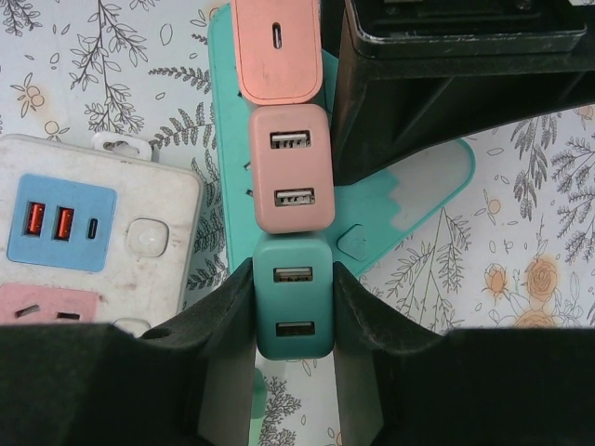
| the teal plug distance from viewpoint | 12.0 centimetres. |
| the white power strip distance from viewpoint | 14.4 centimetres. |
| breadth of the teal plug | 2.5 centimetres. |
| the teal plug size along longest axis | 4.1 centimetres. |
